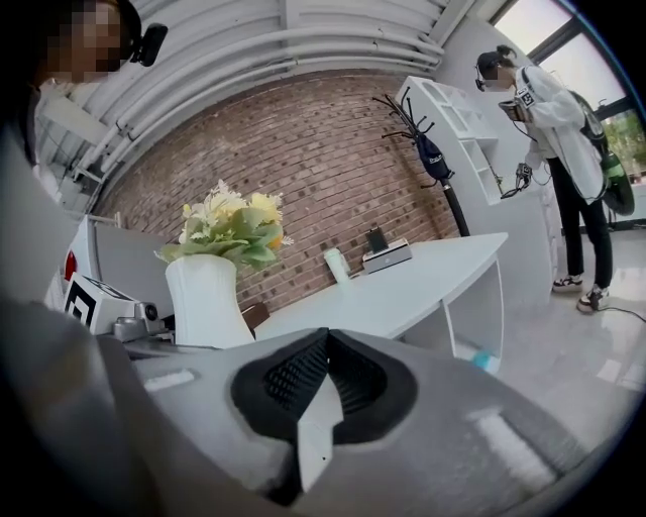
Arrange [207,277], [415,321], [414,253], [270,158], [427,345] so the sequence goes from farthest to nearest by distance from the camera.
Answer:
[270,158] > [414,253] > [427,345] > [415,321] > [207,277]

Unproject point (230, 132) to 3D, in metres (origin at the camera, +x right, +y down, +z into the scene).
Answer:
(-0.709, -0.920, 0.859)

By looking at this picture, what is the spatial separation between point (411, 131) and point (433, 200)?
536 mm

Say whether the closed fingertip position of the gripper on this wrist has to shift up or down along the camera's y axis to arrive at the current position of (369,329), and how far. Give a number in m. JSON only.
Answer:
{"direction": "down", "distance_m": 0.126}

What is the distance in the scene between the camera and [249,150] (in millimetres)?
876

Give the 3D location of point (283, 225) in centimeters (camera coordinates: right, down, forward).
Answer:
(-25.2, -17.7, 89.9)

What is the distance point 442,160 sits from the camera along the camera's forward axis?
0.69 metres

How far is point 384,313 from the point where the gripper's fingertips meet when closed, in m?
0.33

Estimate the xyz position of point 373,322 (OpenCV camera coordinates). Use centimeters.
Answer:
(12.3, 17.0, 35.6)

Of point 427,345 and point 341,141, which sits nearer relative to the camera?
point 427,345

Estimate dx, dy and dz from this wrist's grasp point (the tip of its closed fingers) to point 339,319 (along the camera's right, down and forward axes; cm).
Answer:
(5.3, 14.9, 35.0)

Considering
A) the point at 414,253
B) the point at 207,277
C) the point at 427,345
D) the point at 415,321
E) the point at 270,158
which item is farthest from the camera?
the point at 270,158

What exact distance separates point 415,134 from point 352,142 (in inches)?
16.97

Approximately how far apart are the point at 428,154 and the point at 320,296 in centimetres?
103.0

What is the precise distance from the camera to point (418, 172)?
1000 millimetres

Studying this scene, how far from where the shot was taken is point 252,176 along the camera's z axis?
34.62 inches

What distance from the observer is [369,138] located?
963 millimetres

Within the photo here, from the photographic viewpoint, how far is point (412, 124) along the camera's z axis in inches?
28.85

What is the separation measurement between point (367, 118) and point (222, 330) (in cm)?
150.8

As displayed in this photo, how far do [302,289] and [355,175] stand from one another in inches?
32.27

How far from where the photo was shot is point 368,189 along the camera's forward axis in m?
0.95

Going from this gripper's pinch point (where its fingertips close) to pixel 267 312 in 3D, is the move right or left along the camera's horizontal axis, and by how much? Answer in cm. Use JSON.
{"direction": "left", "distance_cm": 31.7}

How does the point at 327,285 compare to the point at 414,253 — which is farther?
the point at 327,285

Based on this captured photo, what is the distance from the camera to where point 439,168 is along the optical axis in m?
0.71

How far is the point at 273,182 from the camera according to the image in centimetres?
89.3

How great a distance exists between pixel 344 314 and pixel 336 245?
519 millimetres

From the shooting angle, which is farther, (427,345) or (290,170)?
(290,170)
